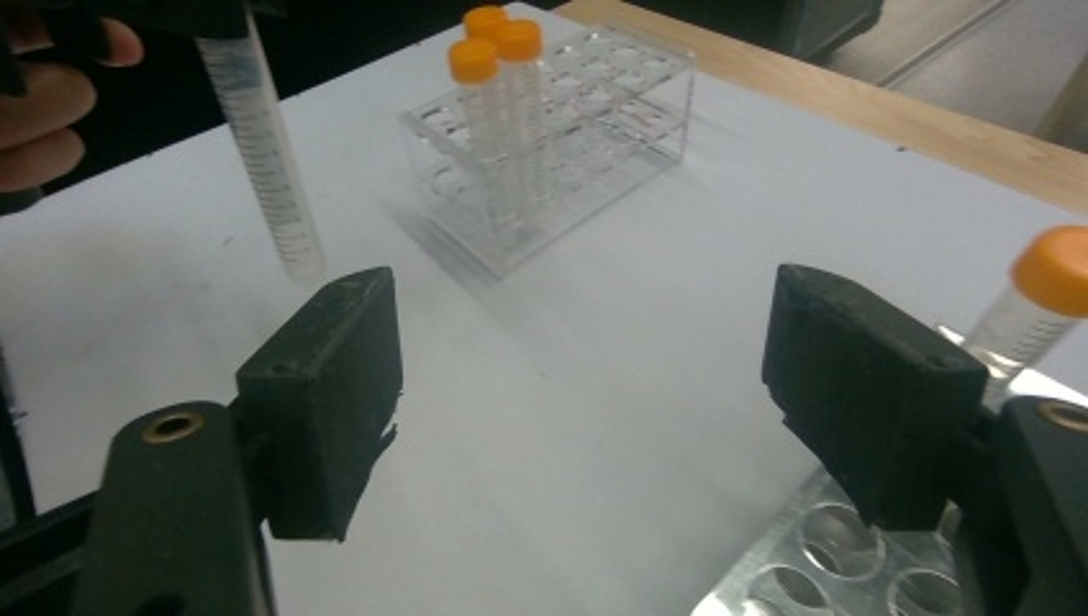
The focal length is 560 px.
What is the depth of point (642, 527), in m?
0.22
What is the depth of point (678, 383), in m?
0.26
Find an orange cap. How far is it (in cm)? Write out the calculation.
Position in the image: (1053, 263)
Edge pixels: (1049, 232), (1049, 309)
Size in the image = 309 - 232 = 77 px
Actual size ~ 1.8 cm
Depth = focal length * actual size / size in the image = 560 * 1.8 / 77 = 13.1 cm
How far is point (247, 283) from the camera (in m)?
0.33
